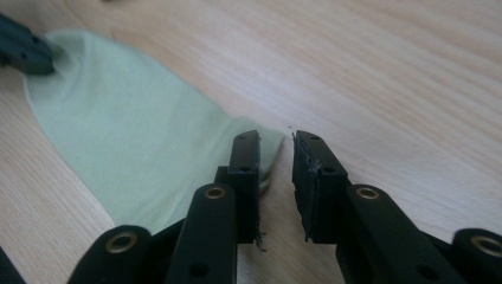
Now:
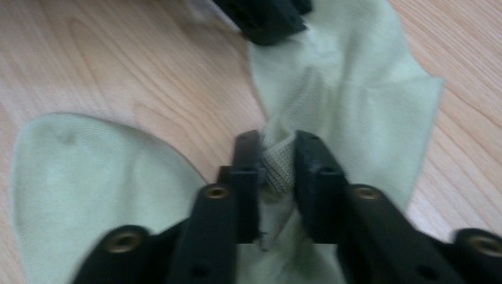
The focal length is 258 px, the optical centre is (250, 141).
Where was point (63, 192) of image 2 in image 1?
[73, 83]
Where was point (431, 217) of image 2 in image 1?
[319, 41]
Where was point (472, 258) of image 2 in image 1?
on the gripper
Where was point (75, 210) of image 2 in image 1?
[81, 91]
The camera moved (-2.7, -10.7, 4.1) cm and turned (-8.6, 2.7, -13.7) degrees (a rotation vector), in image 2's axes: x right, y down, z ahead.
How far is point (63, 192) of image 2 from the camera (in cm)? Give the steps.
Same point in image 1: (73, 83)
Lens distortion: small
With the camera's turn undone = (73, 83) rotated by (8.6, -2.7, 13.7) degrees = (69, -9)
Shift in y = -9 - 192 = -201 px
Pixels from centre = -9 - 141 = -150 px
Depth = (focal length * move down - pixels from centre * move ahead) / shift = (258 * (-10.7) - (-150) * 4.1) / (-201) = (-2760.6 - (-615)) / (-201) = -2145.6 / (-201) = 10.7 cm
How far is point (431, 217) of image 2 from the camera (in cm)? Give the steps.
Same point in image 1: (319, 41)
Lens distortion: small
With the camera's turn undone = (319, 41) rotated by (8.6, -2.7, 13.7) degrees = (338, 15)
Shift in y = 15 - 217 = -202 px
Pixels from centre = 15 - 141 = -126 px
Depth = (focal length * move down - pixels from centre * move ahead) / shift = (258 * (-10.7) - (-126) * 4.1) / (-202) = (-2760.6 - (-516.6)) / (-202) = -2244 / (-202) = 11.1 cm
